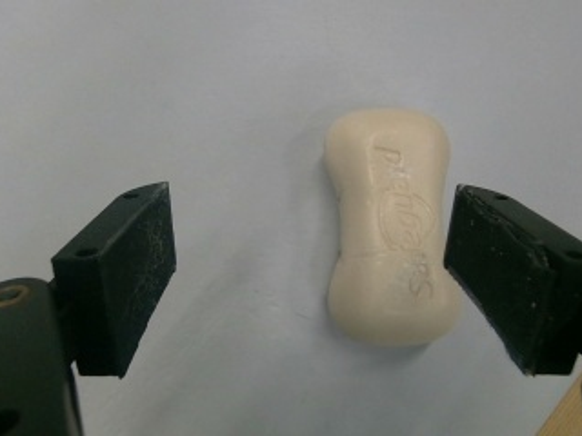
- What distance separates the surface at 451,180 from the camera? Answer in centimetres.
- Approx. 18.6 cm
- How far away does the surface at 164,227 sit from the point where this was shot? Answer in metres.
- Approx. 0.098 m
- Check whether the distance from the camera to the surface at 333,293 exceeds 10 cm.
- Yes
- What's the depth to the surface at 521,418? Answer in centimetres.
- Approx. 17.3 cm
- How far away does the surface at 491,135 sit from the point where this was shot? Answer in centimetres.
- Approx. 19.1 cm
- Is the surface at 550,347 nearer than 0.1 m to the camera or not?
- Yes
